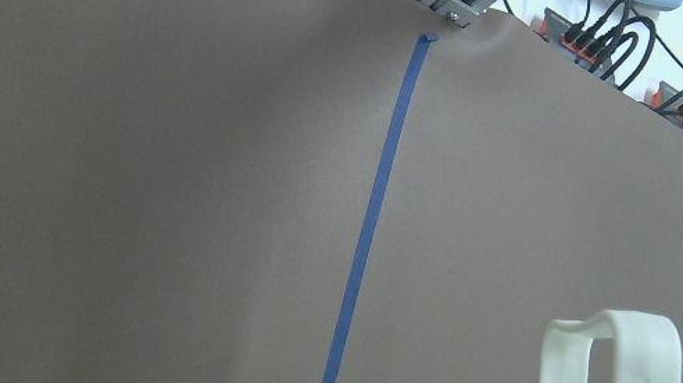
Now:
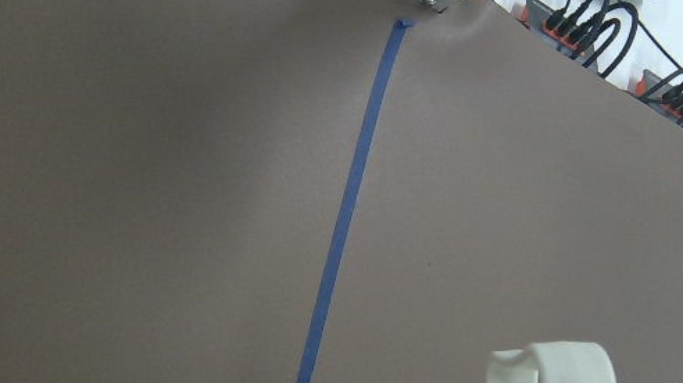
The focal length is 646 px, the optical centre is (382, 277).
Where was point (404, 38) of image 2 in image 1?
[428, 52]
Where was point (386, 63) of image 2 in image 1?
[410, 76]
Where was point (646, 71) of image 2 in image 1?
[662, 83]
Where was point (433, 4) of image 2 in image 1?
[457, 20]
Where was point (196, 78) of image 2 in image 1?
[228, 91]
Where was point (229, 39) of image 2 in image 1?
[260, 53]
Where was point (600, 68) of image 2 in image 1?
[617, 81]
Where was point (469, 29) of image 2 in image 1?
[491, 43]
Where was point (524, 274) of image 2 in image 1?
[542, 283]
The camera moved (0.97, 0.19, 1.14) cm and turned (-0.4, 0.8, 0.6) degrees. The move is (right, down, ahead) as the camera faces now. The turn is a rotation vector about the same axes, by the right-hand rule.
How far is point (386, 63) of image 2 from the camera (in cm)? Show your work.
Match in image 1: (410, 76)
Lens distortion: small
With the camera's turn undone = (410, 76) rotated by (0.4, -0.8, -0.6) degrees = (399, 71)
Shift in x = 399 - 386 = 13 px
Pixels from centre = 399 - 382 = 17 px
Depth = (focal length · move right - pixels from centre · move ahead) / shift = (646 · 0.97 - 17 · 1.14) / 13 = (626.62 - 19.38) / 13 = 607.24 / 13 = 46.7 cm
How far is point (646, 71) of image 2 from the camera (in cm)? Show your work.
Match in image 1: (662, 83)
Lens distortion: small
With the camera's turn undone = (662, 83) rotated by (0.4, -0.8, -0.6) degrees = (650, 76)
Shift in y = 76 - 71 = 5 px, too small to triangulate
Depth ≈ 72.6 cm
